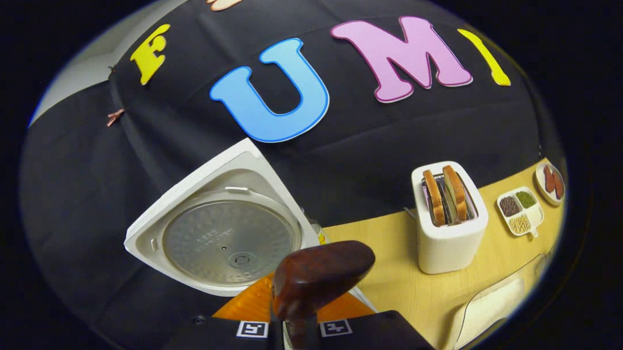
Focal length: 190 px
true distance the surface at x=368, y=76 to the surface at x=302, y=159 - 321 mm
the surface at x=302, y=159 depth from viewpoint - 510 mm
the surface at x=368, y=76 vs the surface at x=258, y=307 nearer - the surface at x=258, y=307
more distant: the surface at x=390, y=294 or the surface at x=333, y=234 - the surface at x=333, y=234
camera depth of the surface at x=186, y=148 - 472 mm
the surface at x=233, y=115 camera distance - 439 mm
